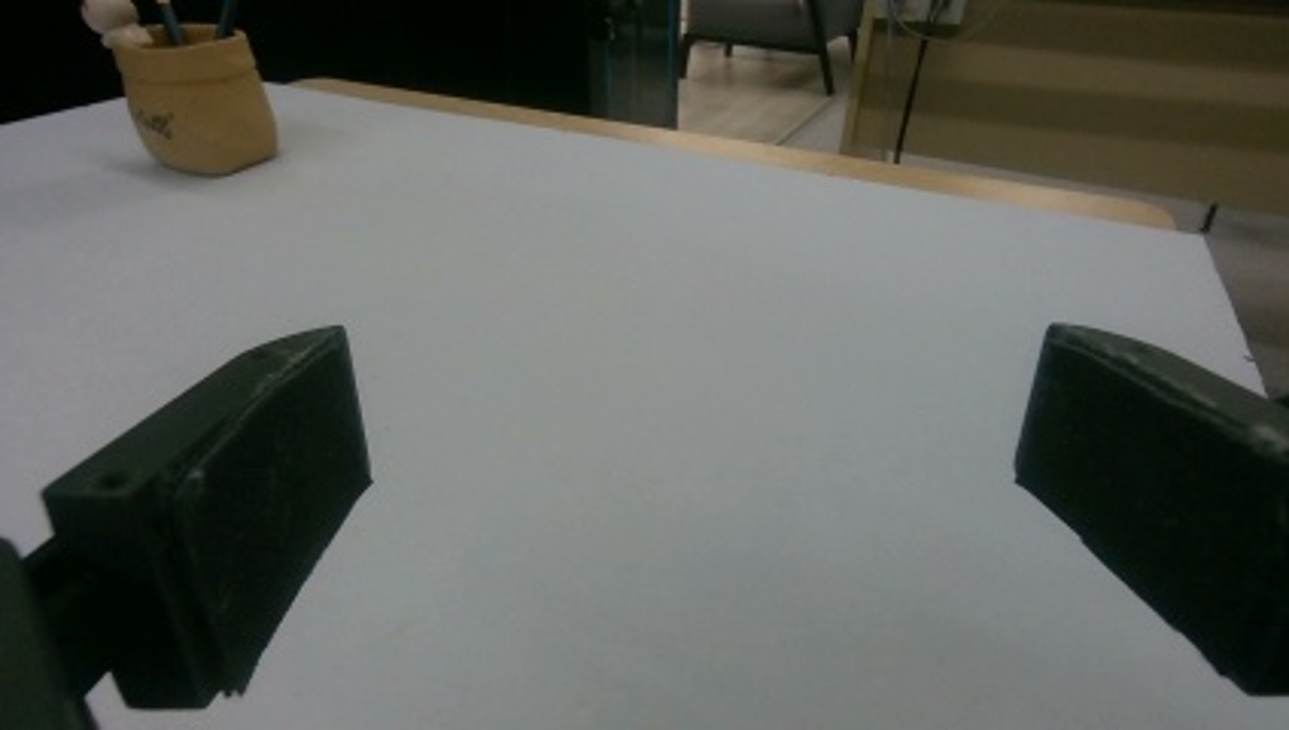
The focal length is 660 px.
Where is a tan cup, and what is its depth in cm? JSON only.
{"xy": [196, 86], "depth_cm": 39.2}
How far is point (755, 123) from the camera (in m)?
2.871
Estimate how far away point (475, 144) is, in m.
0.476
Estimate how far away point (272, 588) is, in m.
0.072
